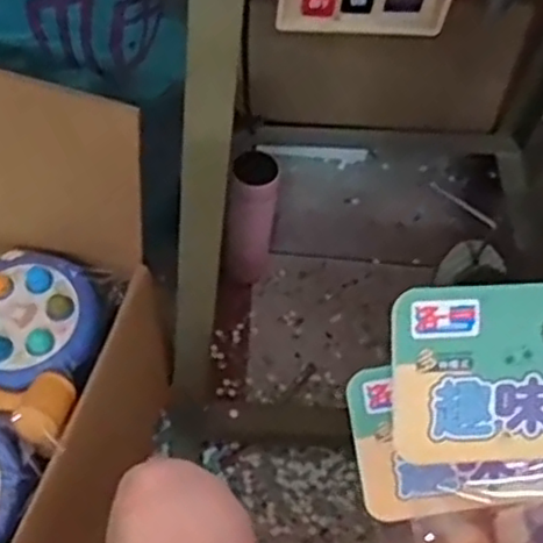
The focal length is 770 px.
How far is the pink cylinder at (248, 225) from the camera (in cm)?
105.2
